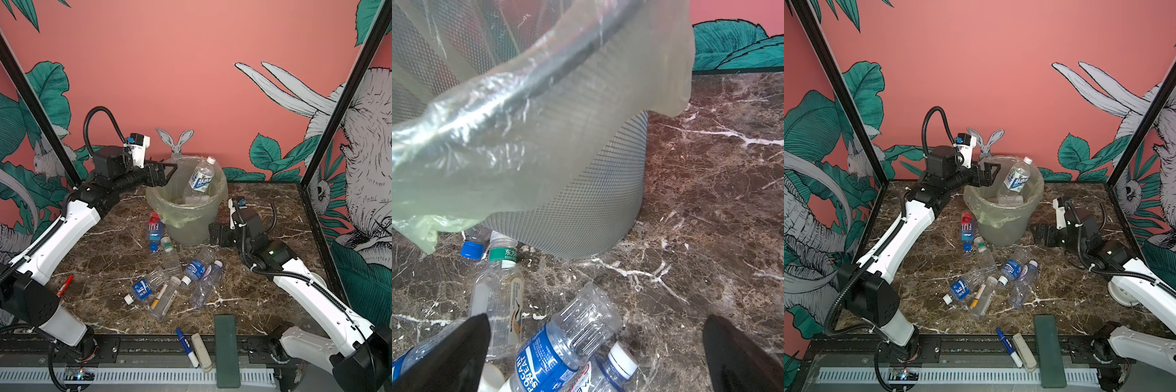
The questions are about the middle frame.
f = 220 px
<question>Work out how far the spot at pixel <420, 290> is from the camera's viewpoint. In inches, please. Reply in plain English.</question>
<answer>Measured from the camera, the spot at pixel <420, 290> is 15.4 in away.</answer>
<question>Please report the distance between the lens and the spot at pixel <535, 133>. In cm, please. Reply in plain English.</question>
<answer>Along the camera's viewing axis, the spot at pixel <535, 133> is 8.5 cm out.</answer>
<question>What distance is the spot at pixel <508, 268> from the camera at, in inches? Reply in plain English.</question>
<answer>The range from the camera to the spot at pixel <508, 268> is 12.6 in.</answer>
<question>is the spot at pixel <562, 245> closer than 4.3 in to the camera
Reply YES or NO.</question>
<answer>NO</answer>
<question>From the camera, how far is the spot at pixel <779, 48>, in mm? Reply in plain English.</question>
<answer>In this image, the depth of the spot at pixel <779, 48> is roughly 394 mm.</answer>
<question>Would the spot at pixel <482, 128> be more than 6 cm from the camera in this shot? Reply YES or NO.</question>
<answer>YES</answer>
